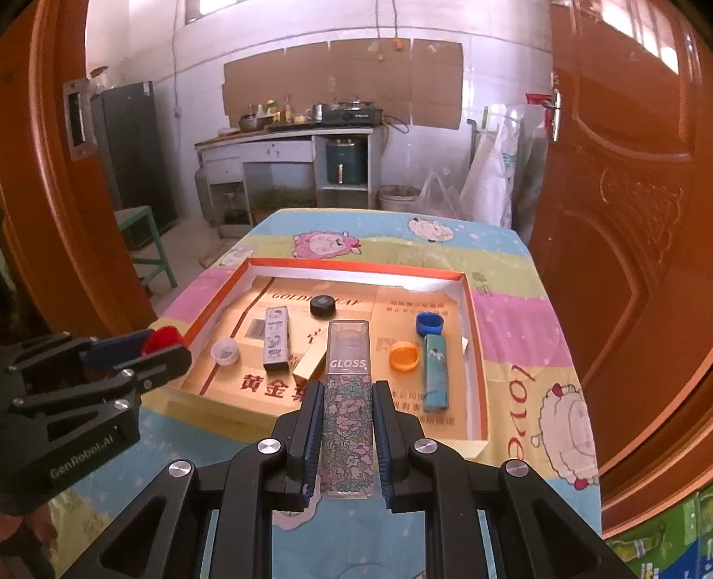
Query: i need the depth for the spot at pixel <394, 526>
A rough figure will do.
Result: Depth: 158 millimetres.
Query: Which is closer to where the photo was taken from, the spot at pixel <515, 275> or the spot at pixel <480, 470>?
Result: The spot at pixel <480, 470> is nearer the lens.
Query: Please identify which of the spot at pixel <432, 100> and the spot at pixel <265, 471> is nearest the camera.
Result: The spot at pixel <265, 471> is in front.
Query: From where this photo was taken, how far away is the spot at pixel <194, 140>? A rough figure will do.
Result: 2129 millimetres from the camera.
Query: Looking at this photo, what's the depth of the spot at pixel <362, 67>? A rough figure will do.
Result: That's 1611 millimetres.
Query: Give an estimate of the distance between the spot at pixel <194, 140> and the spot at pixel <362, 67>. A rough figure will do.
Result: Around 1571 millimetres, point to point.
